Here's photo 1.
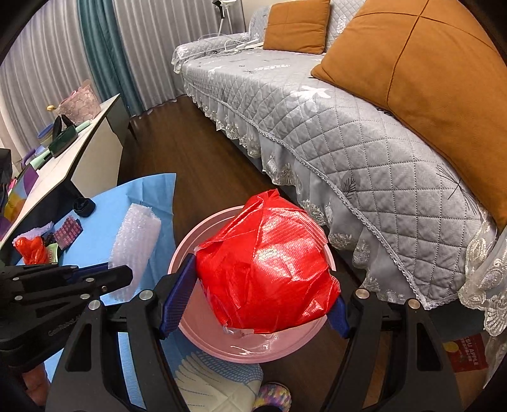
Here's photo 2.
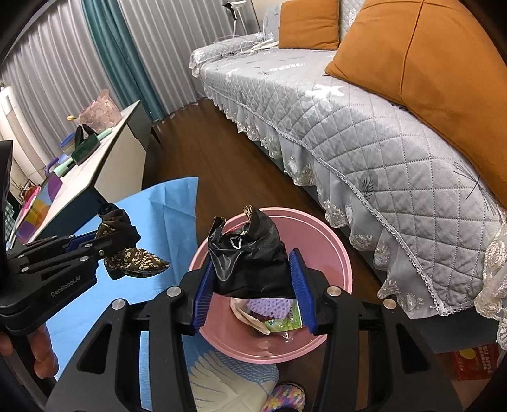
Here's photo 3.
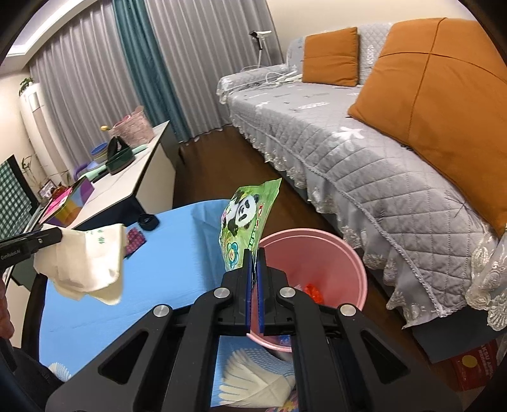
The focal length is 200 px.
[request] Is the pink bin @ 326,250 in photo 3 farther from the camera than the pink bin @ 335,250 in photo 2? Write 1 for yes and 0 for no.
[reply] 1
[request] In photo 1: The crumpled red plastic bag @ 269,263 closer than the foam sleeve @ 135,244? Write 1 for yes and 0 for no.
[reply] 1
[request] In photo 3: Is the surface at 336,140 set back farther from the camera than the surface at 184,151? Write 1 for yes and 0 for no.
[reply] 0
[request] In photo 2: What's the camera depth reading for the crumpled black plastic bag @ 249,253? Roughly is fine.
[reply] 11 cm.
